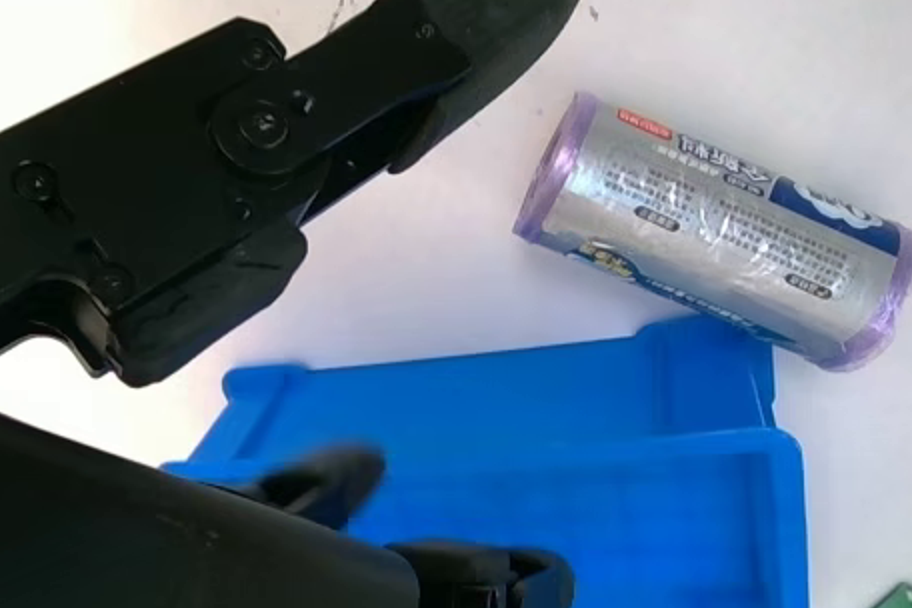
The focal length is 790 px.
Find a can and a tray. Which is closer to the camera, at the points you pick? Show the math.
Can: pixel (717, 229), depth ≈ 23.7 cm
Tray: pixel (607, 539), depth ≈ 37.8 cm
Compare the depths: 23.7 < 37.8
Closer to the camera: can
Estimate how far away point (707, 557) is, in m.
0.37
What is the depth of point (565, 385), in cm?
30.2
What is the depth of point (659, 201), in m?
0.24
